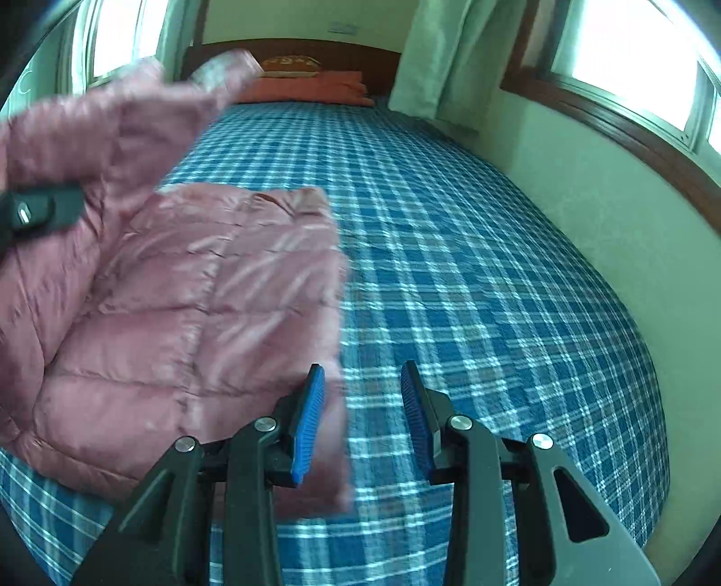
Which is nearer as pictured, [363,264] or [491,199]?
[363,264]

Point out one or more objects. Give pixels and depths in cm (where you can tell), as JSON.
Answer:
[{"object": "bed", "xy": [473, 253], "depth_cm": 32.4}, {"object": "jacket", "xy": [189, 325]}]

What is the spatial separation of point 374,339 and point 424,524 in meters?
0.140

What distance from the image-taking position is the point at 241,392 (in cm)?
10.9

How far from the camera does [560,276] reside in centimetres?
34.3

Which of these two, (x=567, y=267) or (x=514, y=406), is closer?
(x=514, y=406)

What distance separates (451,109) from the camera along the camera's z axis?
69.5 cm

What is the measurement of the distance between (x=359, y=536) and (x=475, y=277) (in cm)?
27.0

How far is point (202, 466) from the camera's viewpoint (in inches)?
2.27

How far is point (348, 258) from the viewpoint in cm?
27.3

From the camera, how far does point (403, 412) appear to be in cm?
17.4

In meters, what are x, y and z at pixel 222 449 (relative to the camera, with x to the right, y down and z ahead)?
(-0.042, 0.043, 0.066)

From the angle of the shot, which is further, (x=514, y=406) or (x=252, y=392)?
(x=514, y=406)

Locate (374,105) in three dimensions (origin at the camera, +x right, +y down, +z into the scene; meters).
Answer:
(0.051, -0.982, 1.119)

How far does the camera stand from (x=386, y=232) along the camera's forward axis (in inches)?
12.54

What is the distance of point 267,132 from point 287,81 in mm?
782

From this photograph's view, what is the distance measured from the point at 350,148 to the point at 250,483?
23.75 inches

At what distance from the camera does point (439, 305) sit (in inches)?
9.90
